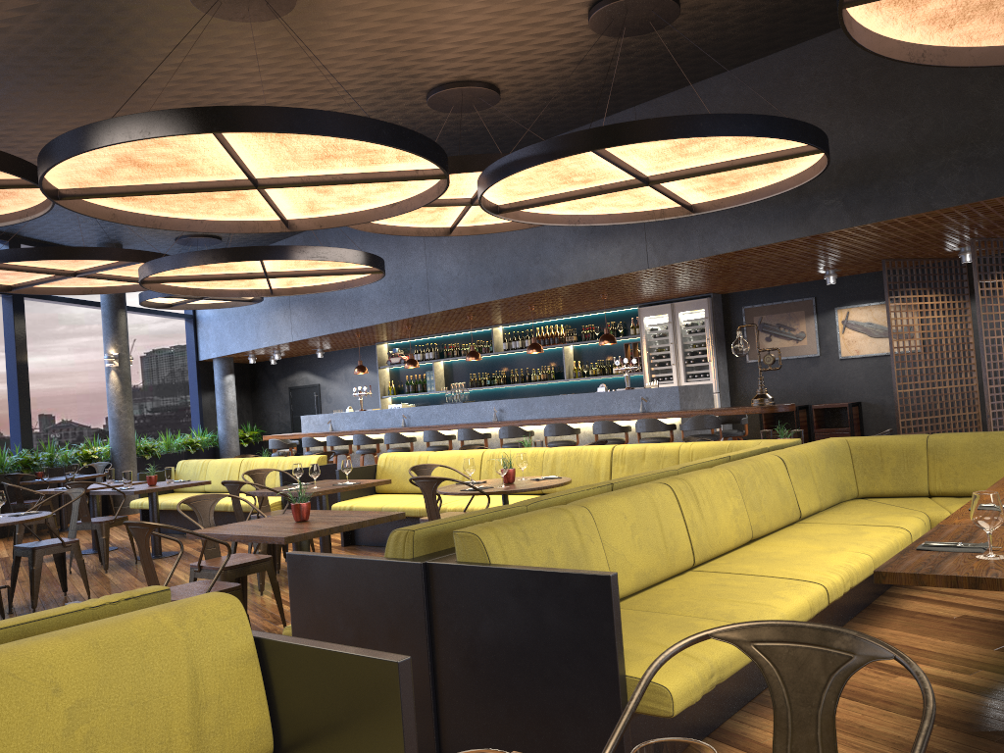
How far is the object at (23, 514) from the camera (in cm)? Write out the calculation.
Opposite edges: (5, 513), (40, 513)
Real span ≈ 27.9 cm
Span in the image = 40 - 5 = 35 px
Focal length ≈ 870 px
Depth = focal length * real span / span in the image = 870 * 27.9 / 35 = 693.5 cm
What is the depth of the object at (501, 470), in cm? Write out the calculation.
Opposite edges: (495, 458), (504, 486)
Real span ≈ 21.4 cm
Span in the image = sqrt((504 - 495)^2 + (486 - 458)^2) = 29 px
Depth = focal length * real span / span in the image = 870 * 21.4 / 29 = 642.0 cm
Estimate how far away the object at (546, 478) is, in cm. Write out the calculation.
Opposite edges: (526, 477), (562, 477)
Real span ≈ 27.9 cm
Span in the image = 562 - 526 = 36 px
Depth = focal length * real span / span in the image = 870 * 27.9 / 36 = 674.2 cm
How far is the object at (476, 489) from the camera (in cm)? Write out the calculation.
Opposite edges: (459, 489), (493, 488)
Real span ≈ 24.0 cm
Span in the image = sqrt((493 - 459)^2 + (489 - 488)^2) = 34 px
Depth = focal length * real span / span in the image = 870 * 24.0 / 34 = 614.1 cm
